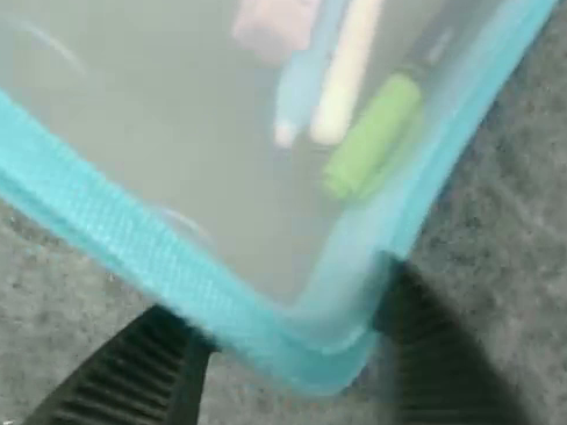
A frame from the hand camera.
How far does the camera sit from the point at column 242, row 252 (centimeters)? approx. 15.9 cm
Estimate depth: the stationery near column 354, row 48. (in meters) approx. 0.165 m
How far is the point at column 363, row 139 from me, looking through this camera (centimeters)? approx. 16.3 cm
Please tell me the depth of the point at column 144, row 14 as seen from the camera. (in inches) approx. 6.1 in
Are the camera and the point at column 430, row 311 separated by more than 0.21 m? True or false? false
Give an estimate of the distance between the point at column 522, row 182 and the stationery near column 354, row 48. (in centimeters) approx. 8.0 cm
